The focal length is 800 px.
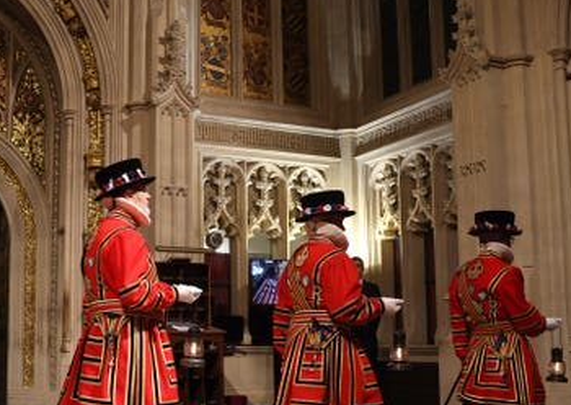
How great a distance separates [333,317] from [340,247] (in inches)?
14.5

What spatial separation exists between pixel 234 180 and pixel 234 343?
2.28m

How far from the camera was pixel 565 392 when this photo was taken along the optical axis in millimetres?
7426

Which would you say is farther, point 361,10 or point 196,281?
point 361,10

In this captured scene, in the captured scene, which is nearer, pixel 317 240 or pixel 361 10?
pixel 317 240

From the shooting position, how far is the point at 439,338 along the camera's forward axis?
837cm

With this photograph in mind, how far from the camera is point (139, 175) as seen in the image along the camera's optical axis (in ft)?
12.3

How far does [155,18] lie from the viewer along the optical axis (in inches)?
392

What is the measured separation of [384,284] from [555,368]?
5.87m

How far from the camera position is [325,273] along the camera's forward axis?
400cm

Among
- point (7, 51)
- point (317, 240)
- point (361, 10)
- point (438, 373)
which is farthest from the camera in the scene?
point (361, 10)

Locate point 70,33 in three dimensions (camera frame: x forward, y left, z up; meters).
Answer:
(10.11, 2.72, 2.13)

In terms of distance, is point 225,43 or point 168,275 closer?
point 168,275

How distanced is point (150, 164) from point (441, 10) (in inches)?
179

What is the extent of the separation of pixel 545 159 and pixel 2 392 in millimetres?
7673

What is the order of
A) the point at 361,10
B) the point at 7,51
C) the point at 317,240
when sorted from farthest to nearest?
1. the point at 361,10
2. the point at 7,51
3. the point at 317,240

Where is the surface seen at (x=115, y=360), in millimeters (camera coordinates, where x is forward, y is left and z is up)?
(3480, 760, -701)

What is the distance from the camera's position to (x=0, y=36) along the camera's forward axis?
10.6m

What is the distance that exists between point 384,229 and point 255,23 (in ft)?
11.8

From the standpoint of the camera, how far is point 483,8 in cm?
835

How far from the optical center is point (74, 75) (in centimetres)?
1010

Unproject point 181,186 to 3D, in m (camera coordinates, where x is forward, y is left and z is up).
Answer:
(9.59, 1.25, 0.19)

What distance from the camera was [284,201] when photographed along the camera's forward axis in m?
11.4
